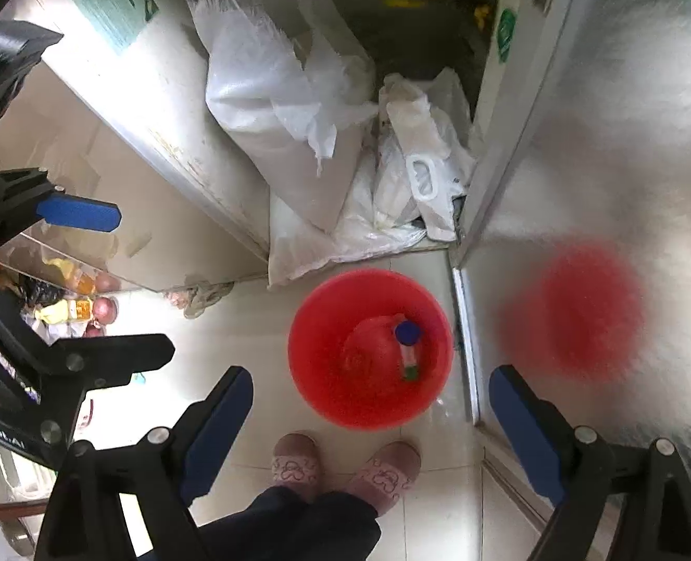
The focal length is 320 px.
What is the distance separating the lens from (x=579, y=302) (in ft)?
0.54

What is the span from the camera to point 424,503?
1.777 ft

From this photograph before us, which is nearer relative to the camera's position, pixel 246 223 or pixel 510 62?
pixel 510 62

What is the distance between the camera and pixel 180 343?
2.456ft

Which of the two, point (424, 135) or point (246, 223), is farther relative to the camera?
point (246, 223)

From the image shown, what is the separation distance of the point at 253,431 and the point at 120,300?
617 millimetres

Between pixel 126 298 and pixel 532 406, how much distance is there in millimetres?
1067

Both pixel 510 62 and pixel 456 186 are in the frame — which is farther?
pixel 456 186

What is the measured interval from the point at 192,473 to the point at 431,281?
0.64 meters

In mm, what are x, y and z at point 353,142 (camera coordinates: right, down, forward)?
(8, -191, 406)

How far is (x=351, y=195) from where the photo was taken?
548mm

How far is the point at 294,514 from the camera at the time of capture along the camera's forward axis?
0.44 m

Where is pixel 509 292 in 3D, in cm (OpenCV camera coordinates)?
(18.1, 1.3, 31.3)

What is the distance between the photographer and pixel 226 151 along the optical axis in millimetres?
414

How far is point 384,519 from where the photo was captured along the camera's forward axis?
0.55 metres

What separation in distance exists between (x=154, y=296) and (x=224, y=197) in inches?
22.57

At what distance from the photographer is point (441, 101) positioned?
329mm
